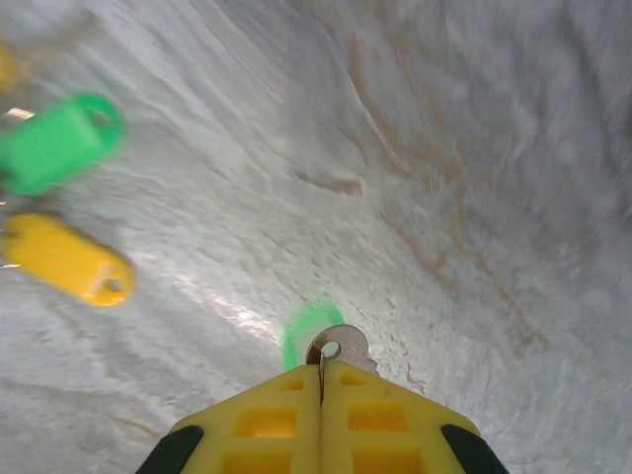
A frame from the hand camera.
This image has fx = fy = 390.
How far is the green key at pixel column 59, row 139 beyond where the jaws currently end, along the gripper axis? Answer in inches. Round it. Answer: 3 in
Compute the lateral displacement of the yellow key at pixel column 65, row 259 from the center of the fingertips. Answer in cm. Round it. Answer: Left 9 cm
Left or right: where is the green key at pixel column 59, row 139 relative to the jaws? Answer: Left
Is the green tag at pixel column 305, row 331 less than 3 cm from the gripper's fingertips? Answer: No
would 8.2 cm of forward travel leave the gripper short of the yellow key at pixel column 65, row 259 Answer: No
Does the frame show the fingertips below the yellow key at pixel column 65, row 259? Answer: Yes
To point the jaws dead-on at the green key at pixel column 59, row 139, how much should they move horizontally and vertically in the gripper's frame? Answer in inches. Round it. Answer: Left 4 in, up 2 in
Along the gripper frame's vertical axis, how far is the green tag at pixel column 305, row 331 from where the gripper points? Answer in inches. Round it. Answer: Down 1 in
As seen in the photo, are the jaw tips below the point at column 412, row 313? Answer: Yes
